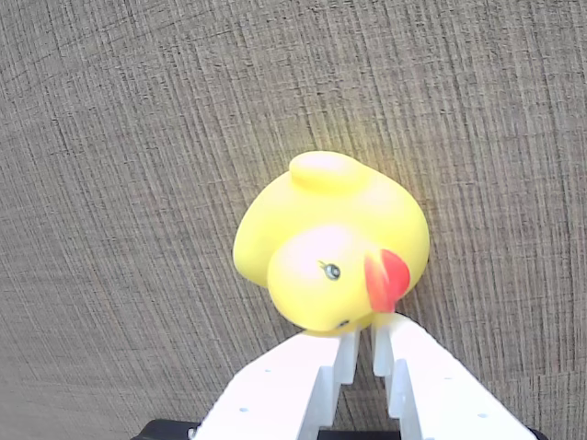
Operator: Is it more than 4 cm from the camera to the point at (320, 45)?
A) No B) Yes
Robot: B
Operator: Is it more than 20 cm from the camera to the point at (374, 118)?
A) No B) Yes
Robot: A
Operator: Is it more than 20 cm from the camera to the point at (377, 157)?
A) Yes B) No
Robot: B
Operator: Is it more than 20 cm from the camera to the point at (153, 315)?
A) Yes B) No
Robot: B
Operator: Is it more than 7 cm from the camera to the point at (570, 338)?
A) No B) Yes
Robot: B
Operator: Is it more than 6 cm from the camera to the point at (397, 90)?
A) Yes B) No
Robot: A
